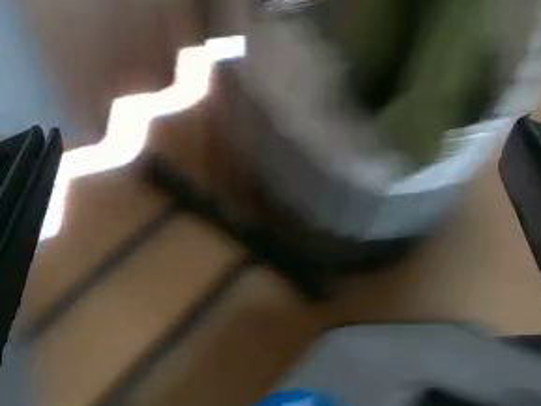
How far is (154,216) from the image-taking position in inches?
41.42

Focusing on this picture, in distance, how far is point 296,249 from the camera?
101.5cm

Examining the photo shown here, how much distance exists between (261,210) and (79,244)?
12.36 inches

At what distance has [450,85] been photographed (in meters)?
0.58

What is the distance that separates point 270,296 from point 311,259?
92mm

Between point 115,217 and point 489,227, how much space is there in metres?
0.64

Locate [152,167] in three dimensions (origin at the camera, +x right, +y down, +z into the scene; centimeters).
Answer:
(-21.7, -6.7, 110.5)

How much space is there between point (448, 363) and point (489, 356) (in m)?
0.04

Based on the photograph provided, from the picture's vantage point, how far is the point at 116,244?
1.02 m

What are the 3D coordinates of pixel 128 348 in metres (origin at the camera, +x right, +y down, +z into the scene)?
(-0.215, 0.218, 0.916)

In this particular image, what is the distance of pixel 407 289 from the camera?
988 mm

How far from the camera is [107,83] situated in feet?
3.10

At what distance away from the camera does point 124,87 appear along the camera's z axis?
3.191ft

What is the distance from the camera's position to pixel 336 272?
3.284ft

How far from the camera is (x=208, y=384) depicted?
887mm

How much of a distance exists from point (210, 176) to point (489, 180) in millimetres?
497

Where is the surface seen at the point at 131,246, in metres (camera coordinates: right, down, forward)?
(-0.234, 0.071, 1.017)

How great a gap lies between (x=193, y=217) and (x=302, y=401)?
49.4 centimetres
